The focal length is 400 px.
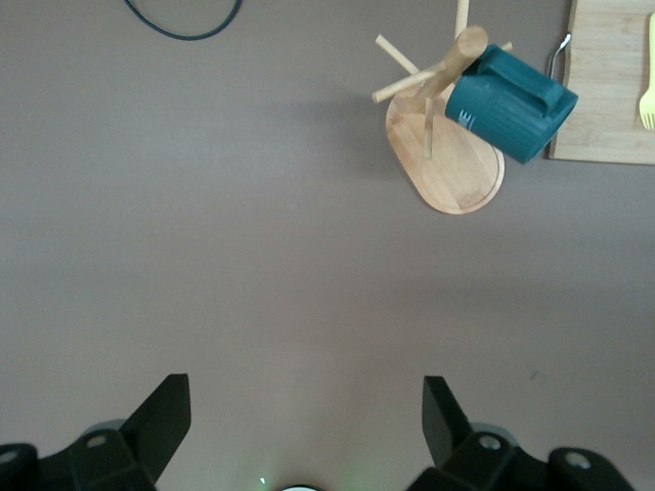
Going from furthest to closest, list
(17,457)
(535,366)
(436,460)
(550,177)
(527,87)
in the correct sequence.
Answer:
1. (535,366)
2. (550,177)
3. (527,87)
4. (436,460)
5. (17,457)

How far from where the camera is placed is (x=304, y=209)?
0.64m

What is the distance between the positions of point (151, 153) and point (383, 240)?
40.0 centimetres

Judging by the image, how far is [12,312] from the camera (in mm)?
698

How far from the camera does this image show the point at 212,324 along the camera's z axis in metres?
0.68

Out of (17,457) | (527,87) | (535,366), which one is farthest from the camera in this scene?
(535,366)

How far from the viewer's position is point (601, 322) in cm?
64.7

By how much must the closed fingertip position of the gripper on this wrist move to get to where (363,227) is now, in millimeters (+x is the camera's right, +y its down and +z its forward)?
(64, -98, 477)

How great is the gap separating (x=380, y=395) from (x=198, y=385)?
0.32 meters

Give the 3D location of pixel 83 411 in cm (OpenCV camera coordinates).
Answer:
(-45.6, 29.9, 72.5)

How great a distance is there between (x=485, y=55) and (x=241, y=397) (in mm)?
634

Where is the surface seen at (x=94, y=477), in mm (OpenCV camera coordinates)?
(-53, 51, 88)

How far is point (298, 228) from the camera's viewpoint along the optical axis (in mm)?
647

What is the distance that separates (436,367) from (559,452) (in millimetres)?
608

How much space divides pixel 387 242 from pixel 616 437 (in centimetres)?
52.3

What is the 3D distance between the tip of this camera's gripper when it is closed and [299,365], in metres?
0.54

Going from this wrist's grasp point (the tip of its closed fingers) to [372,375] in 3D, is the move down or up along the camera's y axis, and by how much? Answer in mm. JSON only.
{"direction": "down", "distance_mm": 155}

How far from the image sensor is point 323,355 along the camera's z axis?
68.1cm

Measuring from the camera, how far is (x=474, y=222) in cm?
63.1

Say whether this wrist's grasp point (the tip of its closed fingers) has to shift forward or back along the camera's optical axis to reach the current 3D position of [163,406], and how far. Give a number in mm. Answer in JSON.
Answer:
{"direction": "back", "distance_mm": 36}

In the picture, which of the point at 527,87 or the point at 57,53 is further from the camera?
the point at 57,53

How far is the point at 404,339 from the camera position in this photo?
0.67 m

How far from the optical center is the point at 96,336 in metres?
0.70

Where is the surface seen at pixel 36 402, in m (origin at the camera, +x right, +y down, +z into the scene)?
(-0.544, 0.282, 0.726)

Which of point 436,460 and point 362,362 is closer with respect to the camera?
point 436,460

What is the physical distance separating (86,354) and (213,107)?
490 millimetres
